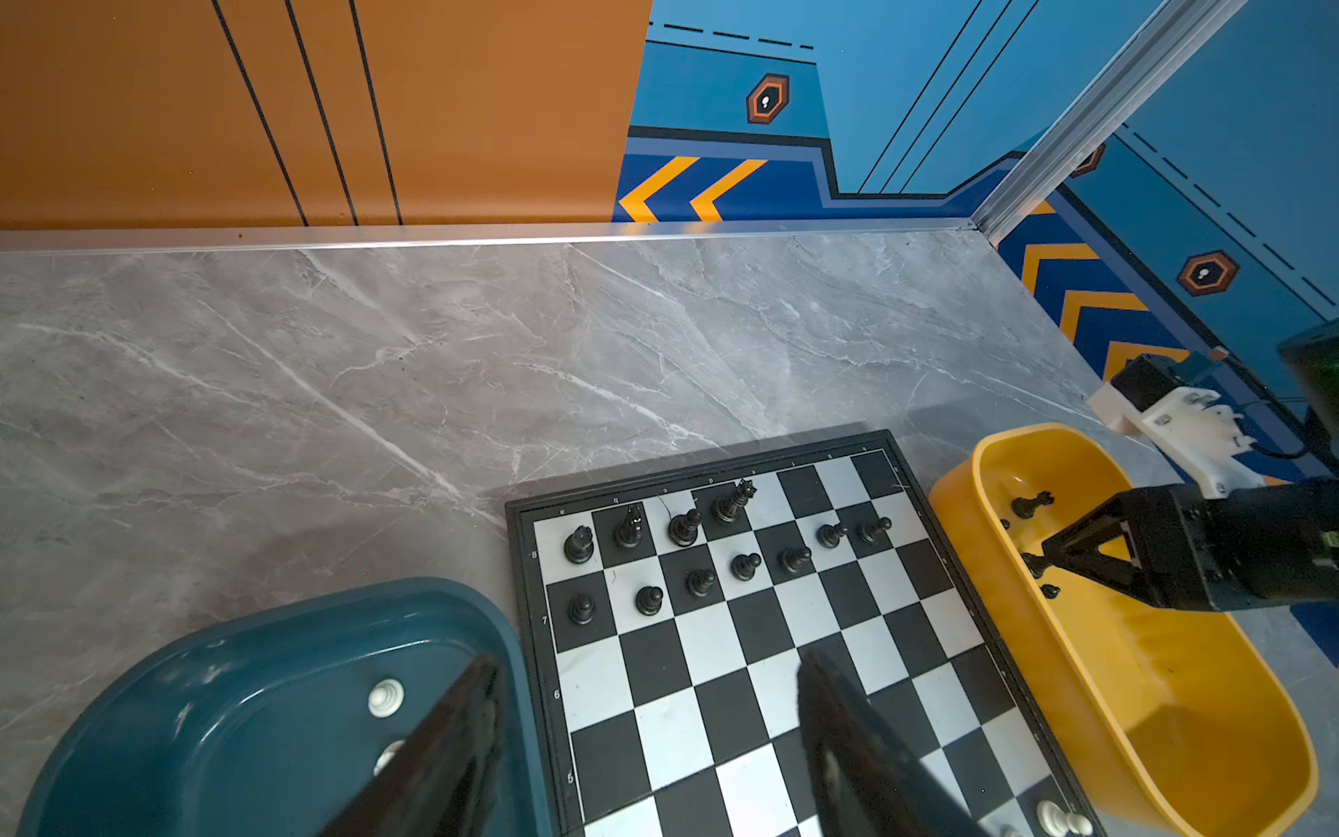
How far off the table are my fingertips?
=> Approximately 0.207 m.
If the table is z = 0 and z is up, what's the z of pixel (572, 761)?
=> Approximately 0.021 m.
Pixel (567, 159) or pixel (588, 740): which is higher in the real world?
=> Pixel (567, 159).
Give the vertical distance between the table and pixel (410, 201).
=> Approximately 0.000 m.
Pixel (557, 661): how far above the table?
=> Approximately 0.020 m.
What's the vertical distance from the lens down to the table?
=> Approximately 0.311 m.
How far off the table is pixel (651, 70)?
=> Approximately 0.122 m.
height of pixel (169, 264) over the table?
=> Approximately 0.000 m.
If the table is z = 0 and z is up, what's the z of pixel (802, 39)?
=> Approximately 0.158 m.
